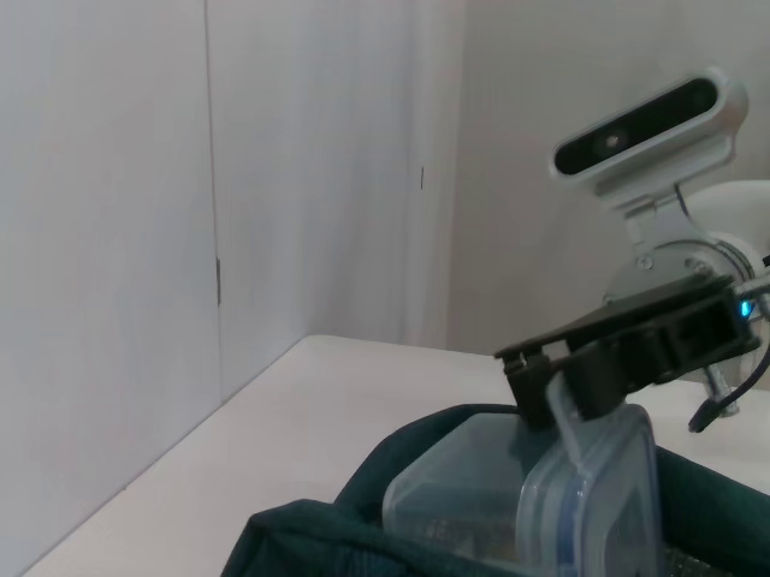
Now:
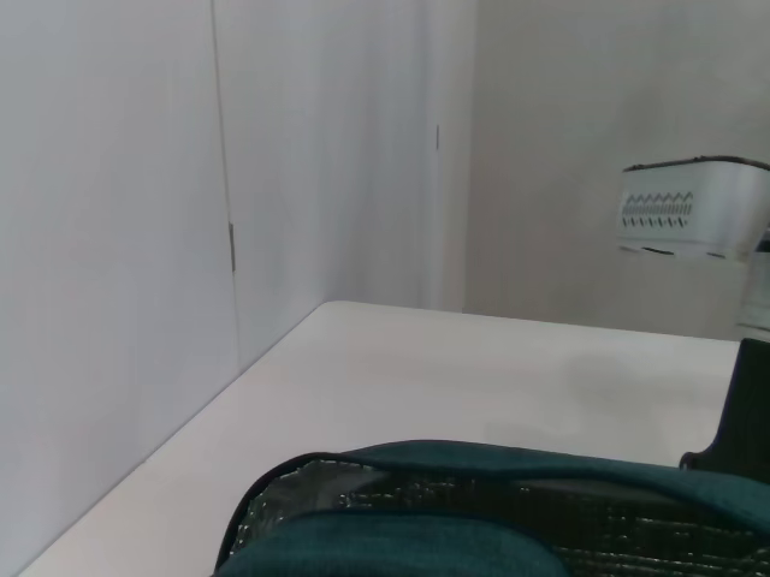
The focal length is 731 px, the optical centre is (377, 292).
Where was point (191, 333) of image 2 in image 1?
[177, 363]
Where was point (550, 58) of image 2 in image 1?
[532, 104]
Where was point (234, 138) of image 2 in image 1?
[224, 177]
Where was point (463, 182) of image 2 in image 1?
[447, 220]
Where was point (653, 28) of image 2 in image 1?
[632, 78]
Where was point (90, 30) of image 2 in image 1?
[92, 77]
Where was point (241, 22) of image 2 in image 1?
[234, 69]
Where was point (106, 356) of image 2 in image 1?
[94, 383]
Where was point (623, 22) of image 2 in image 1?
[603, 72]
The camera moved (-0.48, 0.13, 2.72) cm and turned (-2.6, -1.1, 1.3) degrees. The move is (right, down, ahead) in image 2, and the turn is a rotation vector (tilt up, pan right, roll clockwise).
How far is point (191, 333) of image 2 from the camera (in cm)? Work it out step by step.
In image 1: (177, 363)
Lens distortion: small
Corrected for the turn = (177, 363) rotated by (2.6, 1.1, -1.3) degrees = (194, 334)
Disparity in x = 194 - 191 = 3 px, too small to triangulate
Depth by eye ≈ 59.9 cm
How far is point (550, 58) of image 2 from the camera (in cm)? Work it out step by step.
In image 1: (532, 104)
Lens distortion: small
Corrected for the turn = (532, 104) rotated by (2.6, 1.1, -1.3) degrees = (544, 64)
Disparity in x = 544 - 550 = -6 px, too small to triangulate
Depth by eye ≈ 165.7 cm
